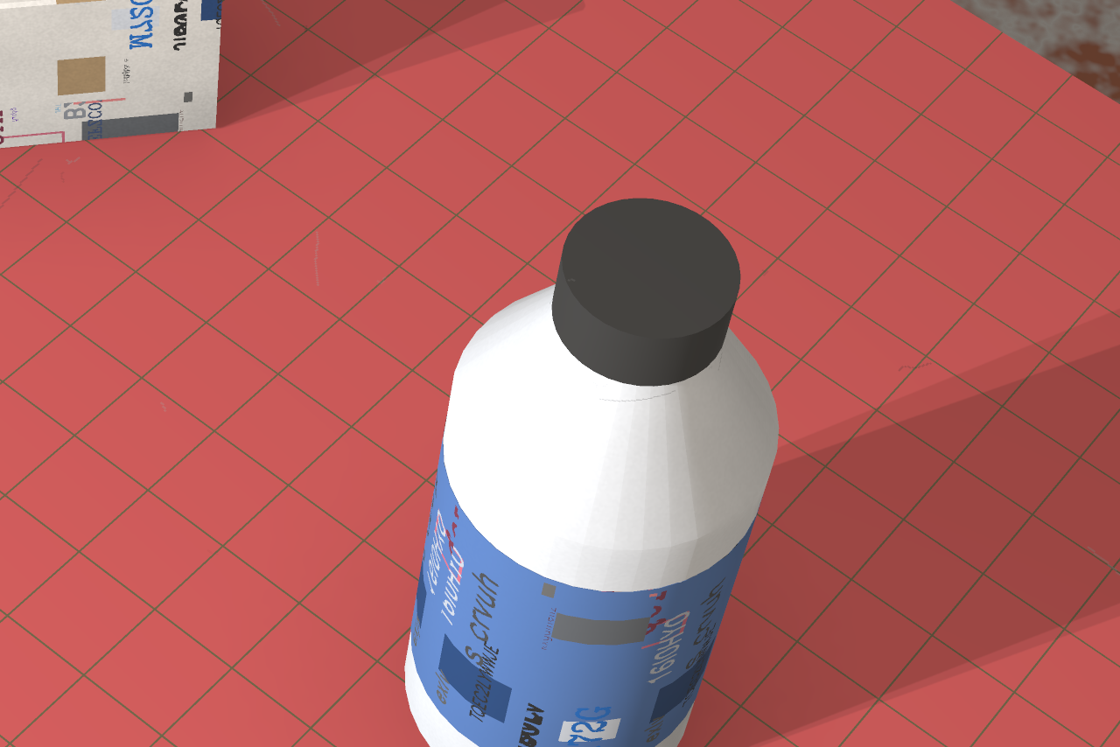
[request] Quick one: point (x=635, y=191) or the bottle near (x=592, y=495), which is farther out from the camera?
[reply] point (x=635, y=191)
[request] Quick one: point (x=687, y=276) or point (x=112, y=401), which is farther out from the camera?
[reply] point (x=112, y=401)
[request] Quick one: point (x=787, y=1) or point (x=216, y=589), which is farther out from the camera?
[reply] point (x=787, y=1)
[request] Estimate the true distance between the bottle near (x=592, y=495) and point (x=787, y=1). (in cm)
[reply] 25.4 cm
[request] Tell me the distance from the viewpoint to point (x=36, y=143). (in cm)
[reply] 63.6 cm
